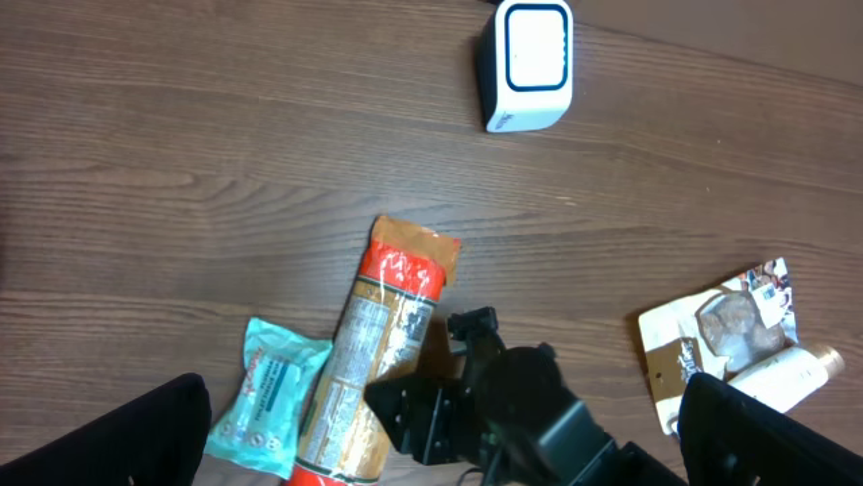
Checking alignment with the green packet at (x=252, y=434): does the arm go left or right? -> left
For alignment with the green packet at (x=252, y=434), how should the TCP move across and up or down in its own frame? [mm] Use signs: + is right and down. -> -167, 260
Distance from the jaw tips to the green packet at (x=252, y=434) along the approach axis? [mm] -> 211
